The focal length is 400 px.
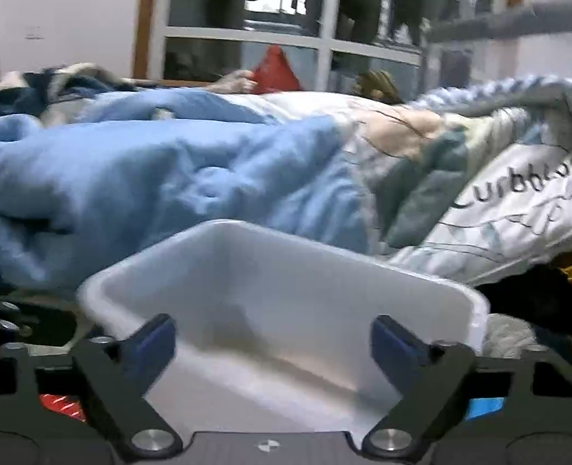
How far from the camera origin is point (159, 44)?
2.265 meters

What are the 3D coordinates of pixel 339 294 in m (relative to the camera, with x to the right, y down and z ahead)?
(0.048, 0.055, 0.361)

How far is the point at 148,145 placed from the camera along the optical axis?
1.338 feet

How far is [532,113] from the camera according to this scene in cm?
38.6

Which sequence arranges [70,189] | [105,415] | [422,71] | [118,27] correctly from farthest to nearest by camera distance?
1. [118,27]
2. [422,71]
3. [70,189]
4. [105,415]

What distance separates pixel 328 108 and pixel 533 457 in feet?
2.809

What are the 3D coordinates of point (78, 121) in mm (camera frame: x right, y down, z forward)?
(-337, -180, 583)

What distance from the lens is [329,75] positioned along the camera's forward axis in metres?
2.333

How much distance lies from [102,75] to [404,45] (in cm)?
204.2

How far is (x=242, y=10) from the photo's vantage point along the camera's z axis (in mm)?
2250

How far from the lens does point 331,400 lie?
1.226 feet

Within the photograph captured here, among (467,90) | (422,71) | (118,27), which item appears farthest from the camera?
(118,27)

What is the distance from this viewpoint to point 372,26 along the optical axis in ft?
7.543

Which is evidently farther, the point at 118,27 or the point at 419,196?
the point at 118,27

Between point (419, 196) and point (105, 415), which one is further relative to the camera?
point (419, 196)

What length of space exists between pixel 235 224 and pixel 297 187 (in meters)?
0.081

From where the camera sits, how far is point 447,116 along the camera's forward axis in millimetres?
420

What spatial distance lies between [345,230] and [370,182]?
58 millimetres

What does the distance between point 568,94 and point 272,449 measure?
46.4 cm

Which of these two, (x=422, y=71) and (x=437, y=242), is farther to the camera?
(x=422, y=71)

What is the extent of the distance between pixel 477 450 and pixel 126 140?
433mm

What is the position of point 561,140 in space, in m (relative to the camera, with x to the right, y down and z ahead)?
(0.308, -0.100, 0.369)

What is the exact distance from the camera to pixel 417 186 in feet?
1.355
